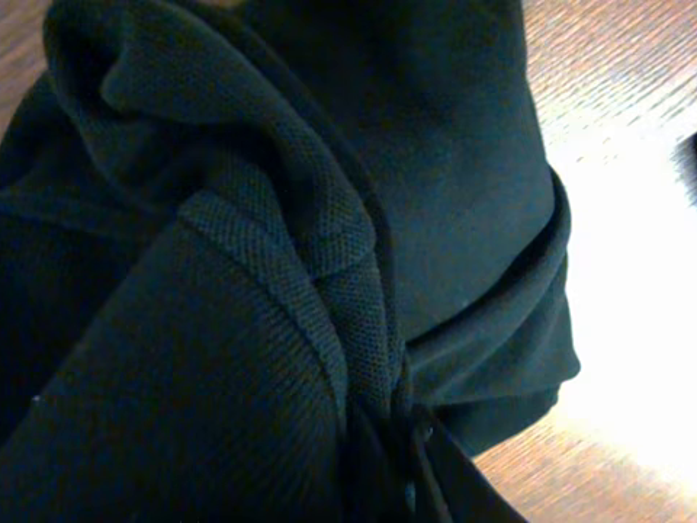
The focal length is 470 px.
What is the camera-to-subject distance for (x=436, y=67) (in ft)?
0.460

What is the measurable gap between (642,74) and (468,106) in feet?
0.357

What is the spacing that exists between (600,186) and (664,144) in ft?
0.111

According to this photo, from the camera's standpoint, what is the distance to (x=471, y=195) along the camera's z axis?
0.144 meters

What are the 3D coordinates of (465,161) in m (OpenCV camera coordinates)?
(0.035, -0.030, 0.141)

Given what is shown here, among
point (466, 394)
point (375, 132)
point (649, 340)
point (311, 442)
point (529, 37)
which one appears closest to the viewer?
point (311, 442)

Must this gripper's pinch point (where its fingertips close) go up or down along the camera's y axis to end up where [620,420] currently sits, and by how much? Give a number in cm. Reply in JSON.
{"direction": "down", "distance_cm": 4.4}

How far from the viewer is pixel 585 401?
0.730ft

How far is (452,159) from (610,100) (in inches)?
4.16

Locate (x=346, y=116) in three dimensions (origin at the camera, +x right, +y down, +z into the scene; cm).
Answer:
(-0.1, -4.2, 13.8)

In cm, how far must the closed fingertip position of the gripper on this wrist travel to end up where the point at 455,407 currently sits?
9.4

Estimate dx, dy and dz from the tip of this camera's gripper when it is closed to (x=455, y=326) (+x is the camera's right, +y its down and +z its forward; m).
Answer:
(0.033, -0.013, 0.056)

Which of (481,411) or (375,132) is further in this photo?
(481,411)

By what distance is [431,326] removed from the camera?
0.149 metres

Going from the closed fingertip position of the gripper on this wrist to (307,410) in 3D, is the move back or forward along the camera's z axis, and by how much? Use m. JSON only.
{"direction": "back", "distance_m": 0.024}

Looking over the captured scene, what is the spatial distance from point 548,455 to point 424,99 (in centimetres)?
18.3

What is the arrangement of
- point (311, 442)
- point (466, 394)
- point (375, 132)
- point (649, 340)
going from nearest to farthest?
point (311, 442) < point (375, 132) < point (466, 394) < point (649, 340)

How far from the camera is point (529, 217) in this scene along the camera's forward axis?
6.12 inches

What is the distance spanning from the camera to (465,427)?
0.179 metres

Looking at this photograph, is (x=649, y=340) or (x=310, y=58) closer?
(x=310, y=58)

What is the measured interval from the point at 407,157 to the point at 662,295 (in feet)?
0.524

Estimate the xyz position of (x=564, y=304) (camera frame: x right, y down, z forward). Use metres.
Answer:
(0.083, 0.017, 0.179)

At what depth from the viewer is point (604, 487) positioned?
0.763ft

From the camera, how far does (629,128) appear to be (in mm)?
199

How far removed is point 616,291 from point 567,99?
0.089m

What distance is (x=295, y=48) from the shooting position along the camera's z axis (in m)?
0.145
